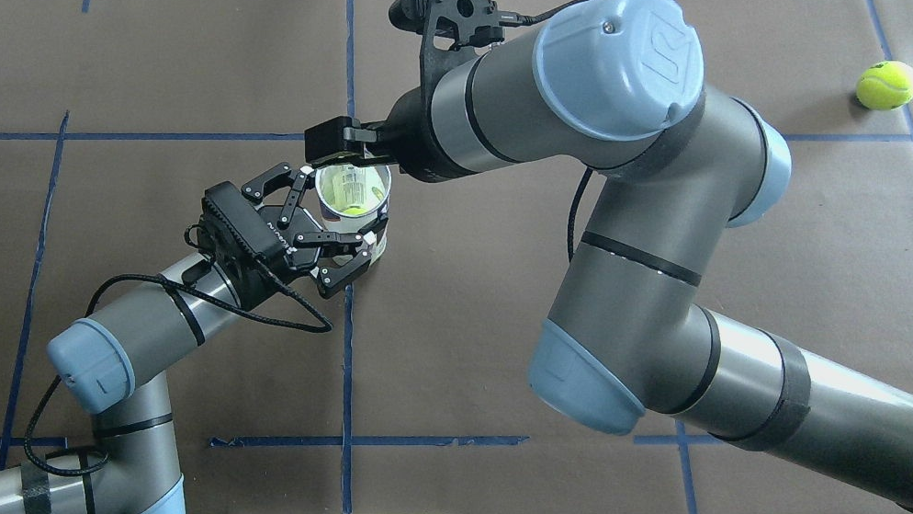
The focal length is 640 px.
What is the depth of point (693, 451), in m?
0.757
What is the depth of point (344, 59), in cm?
94.0
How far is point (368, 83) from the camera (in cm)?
93.0
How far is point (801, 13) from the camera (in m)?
0.976
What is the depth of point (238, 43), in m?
0.947
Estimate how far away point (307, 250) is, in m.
0.623
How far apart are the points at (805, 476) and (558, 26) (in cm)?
70.9
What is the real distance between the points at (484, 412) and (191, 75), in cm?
61.0
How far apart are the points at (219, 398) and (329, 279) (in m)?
0.266
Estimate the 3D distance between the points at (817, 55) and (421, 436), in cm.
80.0
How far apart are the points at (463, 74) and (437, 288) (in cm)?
45.3
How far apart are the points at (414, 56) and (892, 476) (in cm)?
71.6
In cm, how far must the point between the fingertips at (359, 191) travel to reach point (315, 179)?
5.5
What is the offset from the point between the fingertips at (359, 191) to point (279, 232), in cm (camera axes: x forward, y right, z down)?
-5.3, -7.8, 4.1
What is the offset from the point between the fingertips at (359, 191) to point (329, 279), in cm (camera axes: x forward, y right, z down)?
-7.2, -2.8, 8.5
